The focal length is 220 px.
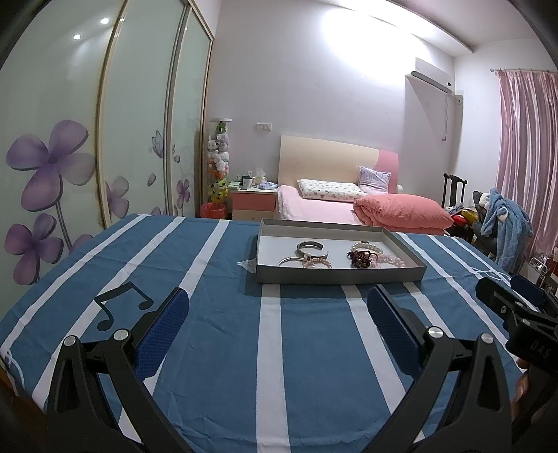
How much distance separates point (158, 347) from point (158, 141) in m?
1.577

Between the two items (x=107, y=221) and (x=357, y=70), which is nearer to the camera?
(x=107, y=221)

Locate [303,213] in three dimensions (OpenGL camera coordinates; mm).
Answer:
(183, 94, -1585)

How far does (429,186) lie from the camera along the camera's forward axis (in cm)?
246.7

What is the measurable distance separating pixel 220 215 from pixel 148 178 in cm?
91.9

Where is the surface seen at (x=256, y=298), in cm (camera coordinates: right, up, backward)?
(-3.2, -10.3, -29.3)

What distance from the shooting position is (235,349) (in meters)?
0.207

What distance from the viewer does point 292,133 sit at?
2.203 m

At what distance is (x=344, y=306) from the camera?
0.939 feet

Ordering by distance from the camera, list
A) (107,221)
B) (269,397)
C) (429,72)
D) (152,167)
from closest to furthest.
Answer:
(269,397) → (107,221) → (152,167) → (429,72)

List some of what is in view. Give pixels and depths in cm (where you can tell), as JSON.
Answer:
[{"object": "pale pink bead bracelet", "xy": [315, 261]}, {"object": "pink bed", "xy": [335, 213], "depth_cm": 166.0}, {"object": "thinner silver ring-shaped bangle", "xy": [290, 259]}, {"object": "shallow grey tray", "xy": [338, 274], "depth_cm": 32.4}, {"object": "white pearl bracelet", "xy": [367, 246]}]

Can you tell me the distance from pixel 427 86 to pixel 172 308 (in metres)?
3.430

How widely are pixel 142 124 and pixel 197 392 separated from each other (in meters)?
1.374

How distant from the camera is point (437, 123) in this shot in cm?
215.4

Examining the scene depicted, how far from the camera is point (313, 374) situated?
0.182 meters

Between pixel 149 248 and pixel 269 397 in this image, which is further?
pixel 149 248

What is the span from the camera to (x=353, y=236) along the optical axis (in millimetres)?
512

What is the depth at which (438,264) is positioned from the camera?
0.408 m
